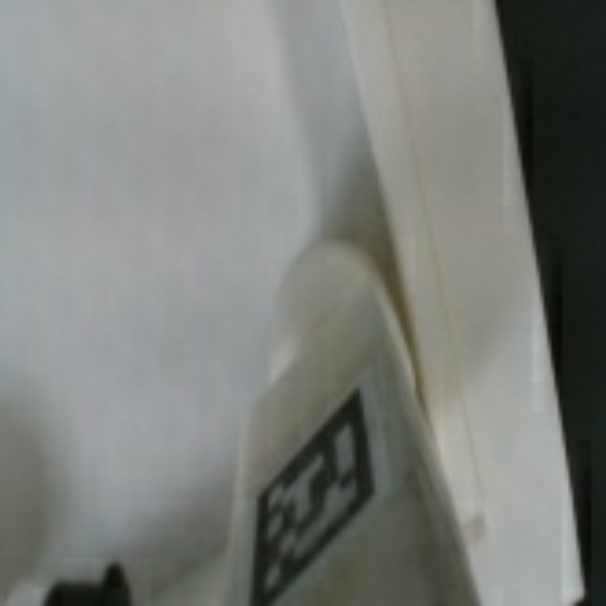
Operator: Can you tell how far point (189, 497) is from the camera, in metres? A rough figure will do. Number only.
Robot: 0.16
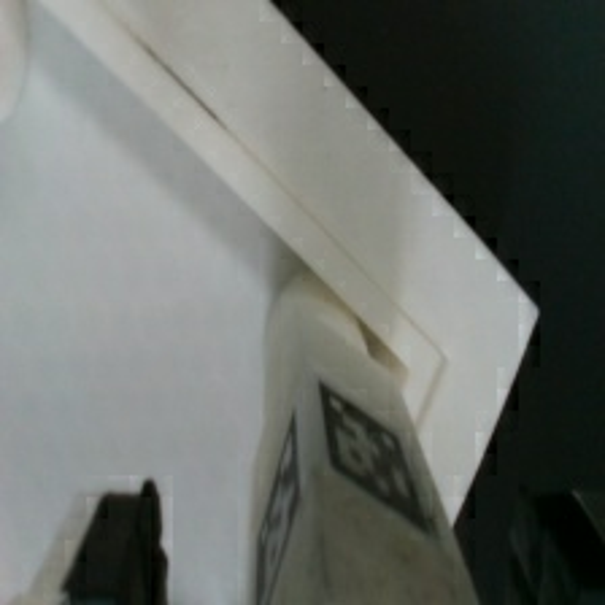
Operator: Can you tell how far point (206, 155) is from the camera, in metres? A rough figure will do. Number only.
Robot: 0.11
